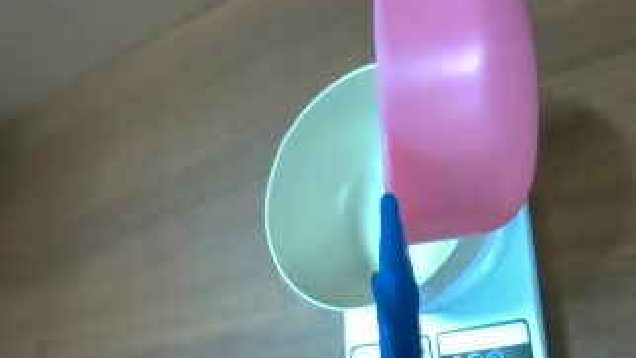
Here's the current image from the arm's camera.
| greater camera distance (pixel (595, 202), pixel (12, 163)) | Pixel (12, 163). |
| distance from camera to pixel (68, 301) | 0.763 m. |
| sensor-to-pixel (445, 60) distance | 0.125 m. |
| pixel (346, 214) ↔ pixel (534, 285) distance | 0.151 m. |
